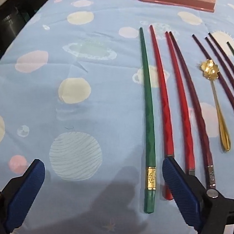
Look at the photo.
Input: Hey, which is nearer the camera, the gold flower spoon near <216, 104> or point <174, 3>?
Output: gold flower spoon near <216, 104>
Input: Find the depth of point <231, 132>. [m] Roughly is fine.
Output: 0.16
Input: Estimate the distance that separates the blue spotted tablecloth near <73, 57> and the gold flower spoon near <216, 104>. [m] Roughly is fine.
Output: 0.18
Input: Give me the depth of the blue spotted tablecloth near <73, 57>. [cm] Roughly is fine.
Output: 20
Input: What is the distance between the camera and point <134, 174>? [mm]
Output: 138
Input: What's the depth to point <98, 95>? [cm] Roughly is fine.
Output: 17
